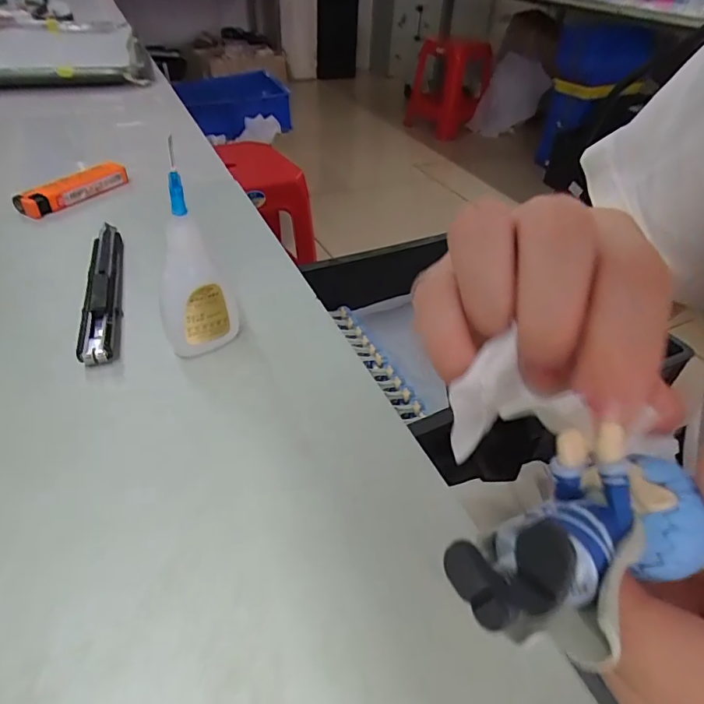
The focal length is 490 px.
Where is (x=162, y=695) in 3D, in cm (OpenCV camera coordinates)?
(-5.2, 9.5, 13.4)

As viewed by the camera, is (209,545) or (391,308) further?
(391,308)

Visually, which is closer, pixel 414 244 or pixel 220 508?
pixel 220 508

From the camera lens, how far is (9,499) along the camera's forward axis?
0.574ft

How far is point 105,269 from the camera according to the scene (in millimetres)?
281

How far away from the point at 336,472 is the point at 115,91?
0.570m

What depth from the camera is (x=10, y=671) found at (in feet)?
0.450

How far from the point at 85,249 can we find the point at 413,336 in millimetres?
621

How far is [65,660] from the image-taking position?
139mm

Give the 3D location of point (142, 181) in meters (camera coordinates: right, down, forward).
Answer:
(-0.167, -0.137, 0.388)

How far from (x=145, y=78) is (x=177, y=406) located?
20.01 inches

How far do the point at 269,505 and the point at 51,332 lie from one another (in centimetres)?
14.8

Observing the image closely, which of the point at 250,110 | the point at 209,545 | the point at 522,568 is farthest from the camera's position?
the point at 250,110

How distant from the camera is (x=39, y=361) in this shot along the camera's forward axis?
8.98 inches

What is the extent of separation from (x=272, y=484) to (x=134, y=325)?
12.4 centimetres

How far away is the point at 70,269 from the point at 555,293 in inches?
10.44

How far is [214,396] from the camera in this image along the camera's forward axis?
21.8 centimetres

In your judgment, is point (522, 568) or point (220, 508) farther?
point (220, 508)

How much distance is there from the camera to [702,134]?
0.233m

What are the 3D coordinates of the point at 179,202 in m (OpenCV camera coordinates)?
(-0.069, -0.060, 0.196)

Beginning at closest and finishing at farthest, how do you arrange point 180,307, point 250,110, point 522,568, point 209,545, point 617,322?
point 522,568, point 617,322, point 209,545, point 180,307, point 250,110

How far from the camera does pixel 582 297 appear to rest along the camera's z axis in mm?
120

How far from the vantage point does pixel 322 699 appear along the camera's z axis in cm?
13.6
